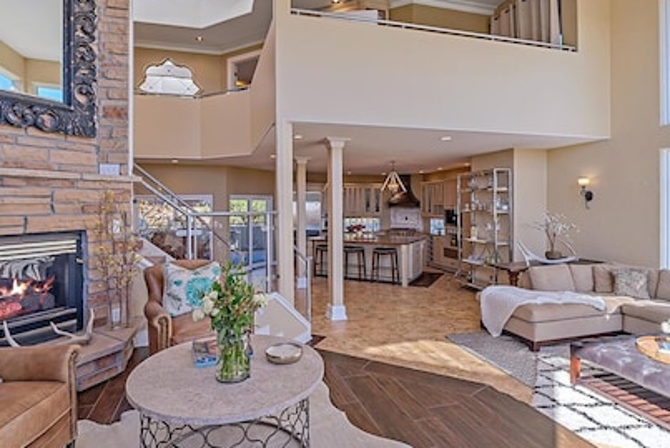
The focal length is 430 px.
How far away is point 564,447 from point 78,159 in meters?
4.34

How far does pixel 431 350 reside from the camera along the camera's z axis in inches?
181

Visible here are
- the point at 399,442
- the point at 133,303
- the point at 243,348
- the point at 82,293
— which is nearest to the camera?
the point at 243,348

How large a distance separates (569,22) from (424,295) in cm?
474

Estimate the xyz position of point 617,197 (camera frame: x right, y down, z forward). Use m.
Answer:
(4.04, -0.38, 6.24)

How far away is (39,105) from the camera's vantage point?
3.40m

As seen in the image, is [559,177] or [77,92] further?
[559,177]

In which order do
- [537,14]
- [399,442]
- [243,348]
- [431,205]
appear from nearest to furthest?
[243,348] → [399,442] → [537,14] → [431,205]

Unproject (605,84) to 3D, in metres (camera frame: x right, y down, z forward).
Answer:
(3.92, -2.02, 6.32)

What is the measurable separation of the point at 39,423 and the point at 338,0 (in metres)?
7.51

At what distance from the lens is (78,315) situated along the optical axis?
381cm

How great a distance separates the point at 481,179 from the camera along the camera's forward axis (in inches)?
320

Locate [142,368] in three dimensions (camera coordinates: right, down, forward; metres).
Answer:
(-1.08, 0.81, 2.36)

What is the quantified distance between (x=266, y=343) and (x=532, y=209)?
612cm

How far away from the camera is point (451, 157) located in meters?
8.54

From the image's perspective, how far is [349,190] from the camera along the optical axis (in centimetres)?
1167

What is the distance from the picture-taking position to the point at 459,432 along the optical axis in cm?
289

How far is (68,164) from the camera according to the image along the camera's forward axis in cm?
366

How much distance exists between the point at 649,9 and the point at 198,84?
814cm

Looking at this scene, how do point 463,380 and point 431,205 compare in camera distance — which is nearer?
point 463,380

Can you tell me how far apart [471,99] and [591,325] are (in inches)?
121

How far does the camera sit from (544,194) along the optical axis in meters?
7.56
